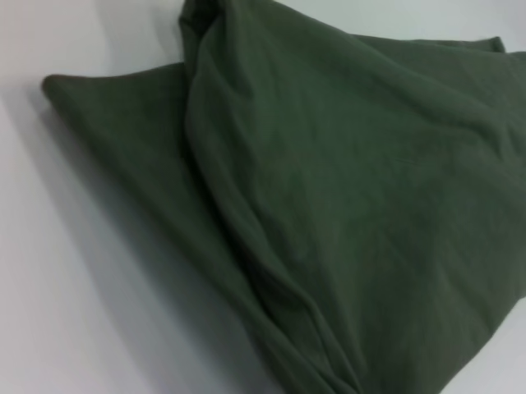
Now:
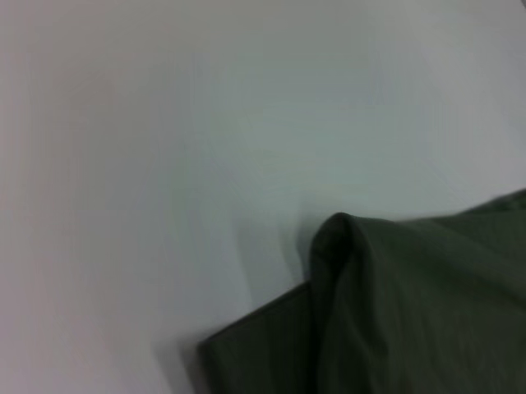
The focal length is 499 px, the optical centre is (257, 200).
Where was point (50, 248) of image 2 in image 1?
out of view
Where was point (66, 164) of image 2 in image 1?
out of view
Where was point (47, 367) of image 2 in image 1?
out of view
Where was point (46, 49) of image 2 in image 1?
out of view
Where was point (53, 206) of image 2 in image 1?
out of view
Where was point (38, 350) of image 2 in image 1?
out of view
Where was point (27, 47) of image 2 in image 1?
out of view
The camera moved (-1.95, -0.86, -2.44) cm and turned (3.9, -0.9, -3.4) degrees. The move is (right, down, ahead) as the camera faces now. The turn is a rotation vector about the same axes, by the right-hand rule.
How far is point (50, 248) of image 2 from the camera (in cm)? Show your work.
In image 1: out of view, so can't triangulate
Estimated depth ~ 19.9 cm
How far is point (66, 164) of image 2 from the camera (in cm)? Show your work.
In image 1: out of view, so can't triangulate
Estimated depth ~ 22.0 cm
